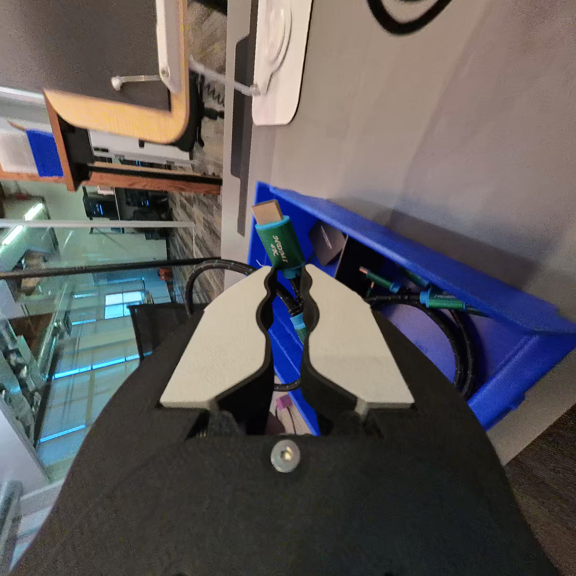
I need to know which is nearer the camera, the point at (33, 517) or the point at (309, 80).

The point at (309, 80).

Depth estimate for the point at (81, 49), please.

13 inches.

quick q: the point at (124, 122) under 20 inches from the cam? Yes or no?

Yes.

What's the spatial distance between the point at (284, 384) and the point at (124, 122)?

17 inches.

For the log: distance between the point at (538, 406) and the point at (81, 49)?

25 inches.

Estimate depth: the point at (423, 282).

9 inches.

